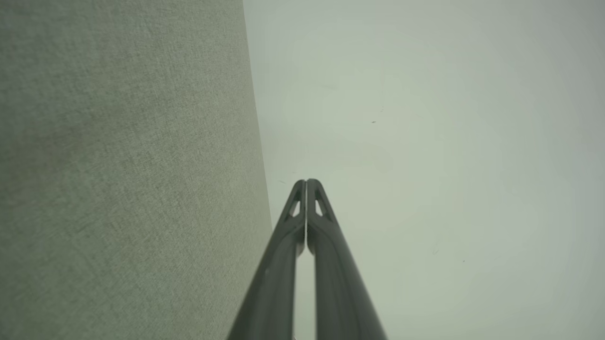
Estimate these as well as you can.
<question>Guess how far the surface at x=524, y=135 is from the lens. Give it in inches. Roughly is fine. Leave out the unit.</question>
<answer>19</answer>
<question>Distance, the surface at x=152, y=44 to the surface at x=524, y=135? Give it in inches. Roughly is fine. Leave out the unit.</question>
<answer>26</answer>
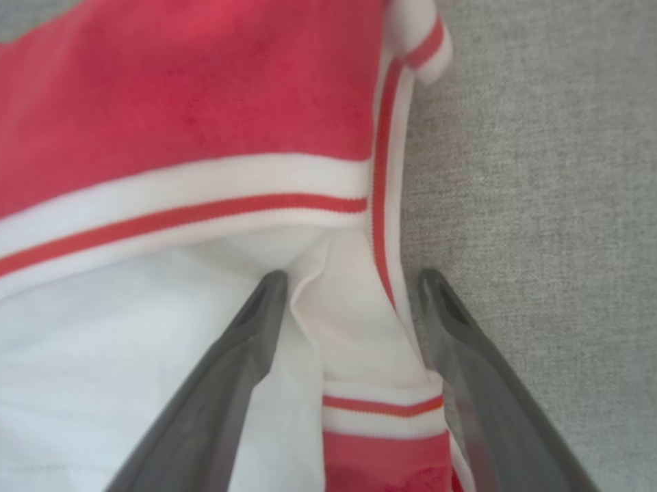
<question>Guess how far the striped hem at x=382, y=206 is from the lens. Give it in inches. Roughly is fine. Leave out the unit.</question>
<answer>3</answer>
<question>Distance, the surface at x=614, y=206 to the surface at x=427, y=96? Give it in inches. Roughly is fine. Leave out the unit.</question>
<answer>2</answer>
